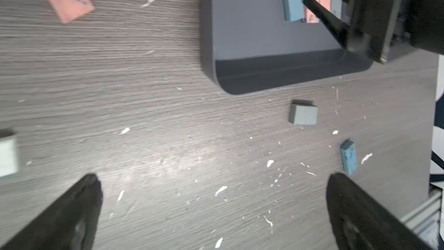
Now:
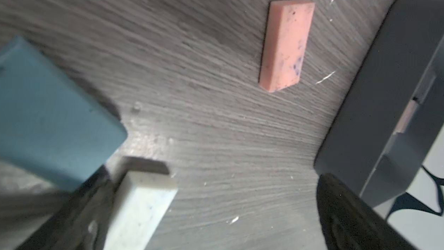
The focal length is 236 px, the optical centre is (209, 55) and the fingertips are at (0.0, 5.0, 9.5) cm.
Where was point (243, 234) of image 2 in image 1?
[147, 143]
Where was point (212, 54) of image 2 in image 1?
[1, 15]
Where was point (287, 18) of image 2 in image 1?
out of view
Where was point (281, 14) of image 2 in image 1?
out of view
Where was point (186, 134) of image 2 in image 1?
[15, 71]
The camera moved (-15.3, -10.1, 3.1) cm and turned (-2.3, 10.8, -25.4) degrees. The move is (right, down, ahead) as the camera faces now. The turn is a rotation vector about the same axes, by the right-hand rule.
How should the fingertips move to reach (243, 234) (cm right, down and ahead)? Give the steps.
In image 1: (147, 143)
Lens distortion: small
Without the rotation = (147, 143) rotated by (2.3, -10.8, 25.4) degrees = (66, 92)
Parallax in x = 66 - 243 = -177 px
Pixels from centre = 66 - 209 = -143 px
Depth = (focal length × move right - pixels from centre × move ahead) / parallax = (236 × (-15.3) - (-143) × 3.1) / (-177) = (-3610.8 - (-443.3)) / (-177) = -3167.5 / (-177) = 17.9 cm
Right of the camera ≈ 2.6 cm
Down from the camera ≈ 12.7 cm
Offset = (right, down, depth) - fingertips = (2.6, 12.7, 17.9) - (0.0, 5.0, 9.5) = (2.6, 7.7, 8.4) cm
Between the fingers? no
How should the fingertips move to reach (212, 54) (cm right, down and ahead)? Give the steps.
In image 1: (1, 15)
Lens distortion: small
Without the rotation = (1, 15) rotated by (2.3, -10.8, 25.4) degrees = (-46, -120)
Parallax in x = -46 - 212 = -258 px
Pixels from centre = -46 - 209 = -255 px
Depth = (focal length × move right - pixels from centre × move ahead) / parallax = (236 × (-15.3) - (-255) × 3.1) / (-258) = (-3610.8 - (-790.5)) / (-258) = -2820.3 / (-258) = 10.9 cm
Right of the camera = (x - centre x) × depth / focal length = (212 - 209) × 10.9 / 236 = 0.1 cm
Down from the camera = (y - centre y) × depth / focal length = (54 - 55) × 10.9 / 236 = 0.0 cm
Offset = (right, down, depth) - fingertips = (0.1, 0.0, 10.9) - (0.0, 5.0, 9.5) = (0.1, -5.0, 1.4) cm
Between the fingers? no
